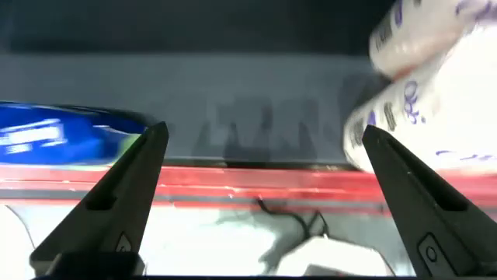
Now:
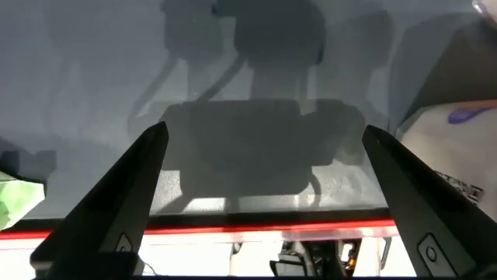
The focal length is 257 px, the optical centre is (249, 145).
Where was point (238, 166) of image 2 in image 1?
[264, 133]
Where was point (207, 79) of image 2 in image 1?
[251, 91]
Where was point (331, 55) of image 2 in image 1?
[310, 83]
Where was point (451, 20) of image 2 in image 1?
[366, 71]
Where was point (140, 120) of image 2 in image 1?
[217, 108]
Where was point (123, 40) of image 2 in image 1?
[214, 74]
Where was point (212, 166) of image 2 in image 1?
[250, 132]
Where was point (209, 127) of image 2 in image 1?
[250, 113]
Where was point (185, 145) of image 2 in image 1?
[237, 121]
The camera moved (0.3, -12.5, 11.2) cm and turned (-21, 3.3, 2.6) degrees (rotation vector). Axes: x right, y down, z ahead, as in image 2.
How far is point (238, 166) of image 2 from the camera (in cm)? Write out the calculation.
Same point in image 1: (264, 133)
Lens distortion: small
With the camera's turn undone = (264, 133) rotated by (21, -3.3, -2.6) degrees = (247, 32)
Parallax in y = 32 - 166 = -134 px
Pixels from centre = 32 - 145 = -113 px
Depth = (focal length × move down - pixels from centre × move ahead) / parallax = (257 × (-12.5) - (-113) × 11.2) / (-134) = (-3212.5 - (-1265.6)) / (-134) = -1946.9 / (-134) = 14.5 cm
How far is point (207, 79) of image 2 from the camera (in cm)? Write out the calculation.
Same point in image 1: (251, 91)
Lens distortion: small
With the camera's turn undone = (251, 91) rotated by (21, -3.3, -2.6) degrees = (230, -21)
Parallax in y = -21 - 79 = -100 px
Pixels from centre = -21 - 145 = -166 px
Depth = (focal length × move down - pixels from centre × move ahead) / parallax = (257 × (-12.5) - (-166) × 11.2) / (-100) = (-3212.5 - (-1859.2)) / (-100) = -1353.3 / (-100) = 13.5 cm
